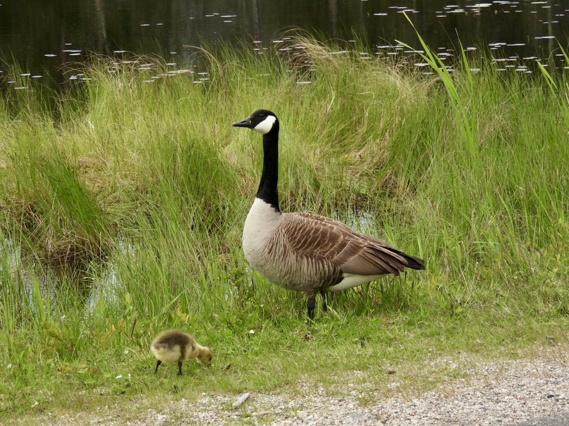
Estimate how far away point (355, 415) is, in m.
7.121
